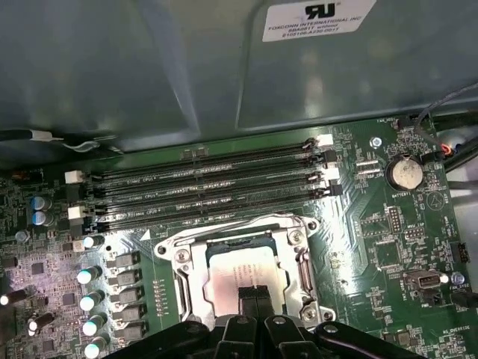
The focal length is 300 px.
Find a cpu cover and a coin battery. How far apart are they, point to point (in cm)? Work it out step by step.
Cpu cover: at (187, 263), depth ≈ 17.7 cm
Coin battery: at (405, 173), depth ≈ 18.8 cm
Difference across the image ≈ 14.7 cm
Depth difference = 18.8 − 17.7 = 1.1 cm
Straight-line distance = √(difference across the image² + depth difference²) = √(14.7² + 1.1²) = 14.7 cm
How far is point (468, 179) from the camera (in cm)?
21.2
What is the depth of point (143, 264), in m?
0.179
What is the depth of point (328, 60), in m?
0.110
